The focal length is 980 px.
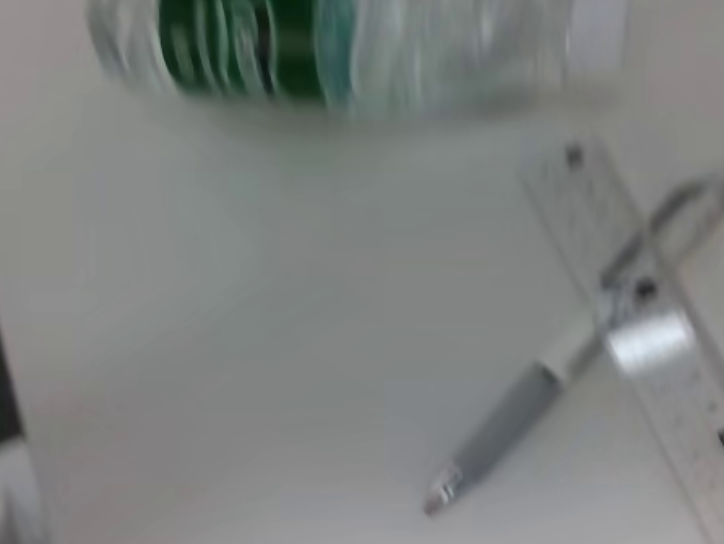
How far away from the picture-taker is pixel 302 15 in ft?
1.007

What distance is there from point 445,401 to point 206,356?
0.082 meters

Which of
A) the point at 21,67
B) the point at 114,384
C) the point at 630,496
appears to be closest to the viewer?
the point at 630,496

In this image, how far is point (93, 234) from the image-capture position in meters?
0.356

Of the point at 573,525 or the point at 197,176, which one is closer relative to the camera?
the point at 573,525

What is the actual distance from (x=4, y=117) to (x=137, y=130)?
5.7cm

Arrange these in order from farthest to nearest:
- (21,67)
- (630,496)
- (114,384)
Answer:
(21,67) > (114,384) > (630,496)

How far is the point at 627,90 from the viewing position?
0.334 m

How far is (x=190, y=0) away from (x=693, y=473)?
0.211 metres

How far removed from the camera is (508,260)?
31.9cm

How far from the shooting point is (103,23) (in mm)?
332

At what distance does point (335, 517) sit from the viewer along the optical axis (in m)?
0.299

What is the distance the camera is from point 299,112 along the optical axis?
1.175 ft

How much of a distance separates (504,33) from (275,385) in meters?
0.135

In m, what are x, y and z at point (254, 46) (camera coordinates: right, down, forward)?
(-0.034, -0.071, 0.311)

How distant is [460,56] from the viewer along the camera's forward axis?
0.311 m

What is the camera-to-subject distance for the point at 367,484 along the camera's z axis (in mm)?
301

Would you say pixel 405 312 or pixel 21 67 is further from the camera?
pixel 21 67

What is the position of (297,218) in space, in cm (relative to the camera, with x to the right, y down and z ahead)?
(-2.2, -1.9, 34.1)

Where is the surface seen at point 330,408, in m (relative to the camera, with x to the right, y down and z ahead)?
(-0.010, 0.043, 0.312)

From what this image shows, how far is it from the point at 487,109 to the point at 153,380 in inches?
5.78

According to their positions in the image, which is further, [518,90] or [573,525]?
[518,90]

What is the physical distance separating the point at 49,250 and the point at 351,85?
0.128 m
